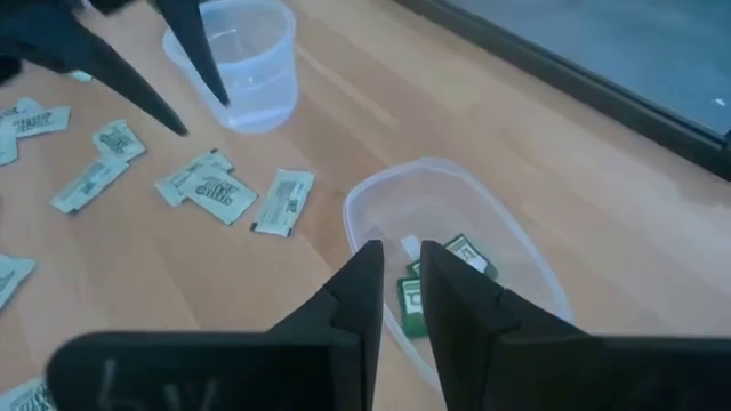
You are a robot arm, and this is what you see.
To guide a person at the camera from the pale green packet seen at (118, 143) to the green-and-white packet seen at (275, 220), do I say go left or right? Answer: right
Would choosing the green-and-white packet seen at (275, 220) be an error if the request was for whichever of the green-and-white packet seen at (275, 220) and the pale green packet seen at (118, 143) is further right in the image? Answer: no
